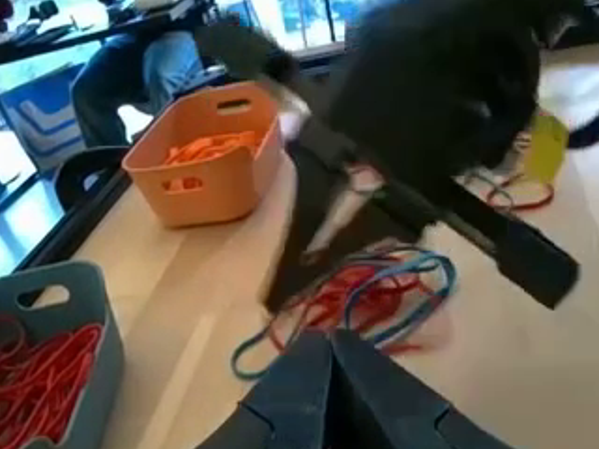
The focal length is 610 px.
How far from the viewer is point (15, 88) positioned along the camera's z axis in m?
2.884

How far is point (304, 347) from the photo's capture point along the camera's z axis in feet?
0.308

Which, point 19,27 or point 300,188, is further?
point 19,27

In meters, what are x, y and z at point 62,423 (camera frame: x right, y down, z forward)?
(-0.117, 0.099, 0.291)

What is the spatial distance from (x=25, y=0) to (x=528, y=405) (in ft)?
8.850

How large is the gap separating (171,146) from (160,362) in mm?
248

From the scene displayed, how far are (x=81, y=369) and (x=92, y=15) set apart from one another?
1948 mm

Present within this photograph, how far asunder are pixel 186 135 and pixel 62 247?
15.7 cm

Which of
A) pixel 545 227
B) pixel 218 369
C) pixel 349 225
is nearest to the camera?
pixel 349 225

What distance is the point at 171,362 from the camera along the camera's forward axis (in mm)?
345

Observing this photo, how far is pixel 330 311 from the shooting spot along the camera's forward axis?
348mm

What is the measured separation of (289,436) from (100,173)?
1.856 ft

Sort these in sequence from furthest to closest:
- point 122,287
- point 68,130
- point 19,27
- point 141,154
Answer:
point 68,130 → point 19,27 → point 141,154 → point 122,287

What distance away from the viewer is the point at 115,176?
572 mm

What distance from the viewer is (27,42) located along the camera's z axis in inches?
75.22

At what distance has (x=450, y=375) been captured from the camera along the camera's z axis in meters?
0.289

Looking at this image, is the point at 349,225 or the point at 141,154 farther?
the point at 141,154

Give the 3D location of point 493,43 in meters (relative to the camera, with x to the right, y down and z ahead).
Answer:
(0.060, -0.056, 0.194)

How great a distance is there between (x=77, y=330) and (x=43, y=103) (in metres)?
2.805

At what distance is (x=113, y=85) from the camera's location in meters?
2.160

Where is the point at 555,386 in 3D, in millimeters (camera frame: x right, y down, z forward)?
(112, 72, 269)

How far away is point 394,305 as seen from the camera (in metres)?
0.339

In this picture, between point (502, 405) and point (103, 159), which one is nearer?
point (502, 405)
